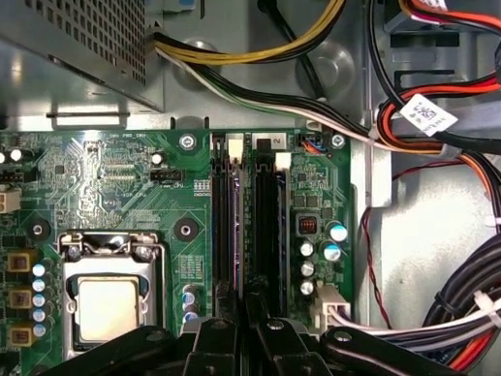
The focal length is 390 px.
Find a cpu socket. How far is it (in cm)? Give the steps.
Pixel: (106, 303)
Opposite edges: (63, 295), (166, 289)
Span in pixels = √((166 − 63)² + (295 − 289)²) = 103 px
Physical span ≈ 5.0 cm
Depth = focal length × physical span / span in pixels = 390 × 5.0 / 103 = 18.9 cm
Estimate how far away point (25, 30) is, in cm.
6.7
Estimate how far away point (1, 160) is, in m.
0.183
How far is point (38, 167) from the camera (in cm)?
19.3
